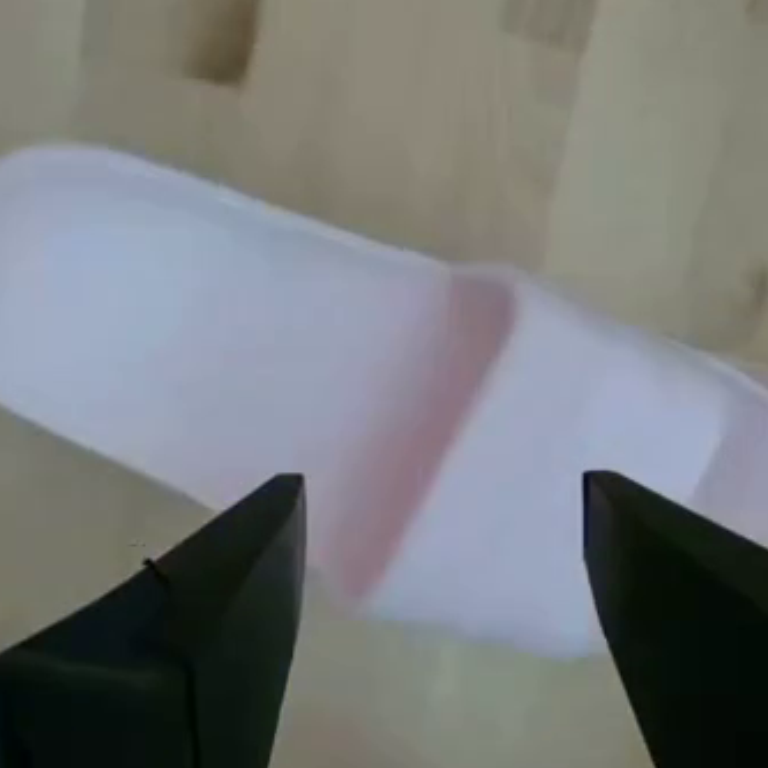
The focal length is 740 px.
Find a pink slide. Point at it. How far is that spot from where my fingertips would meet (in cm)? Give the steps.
Where the fingertips would meet: pixel (442, 502), depth ≈ 10.9 cm
Pink slide: pixel (241, 347), depth ≈ 18.8 cm
Forward = object depth - fingertip depth = 18.8 - 10.9 = 7.9 cm
Right of the fingertips ≈ -4.3 cm
Down from the fingertips ≈ -2.6 cm
Distance = √(forward² + right² + down²) = √(7.9² + (-4.3)² + (-2.6)²) = 9.4 cm
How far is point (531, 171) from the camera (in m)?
0.219
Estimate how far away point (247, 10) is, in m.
0.208
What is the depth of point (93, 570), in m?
0.229
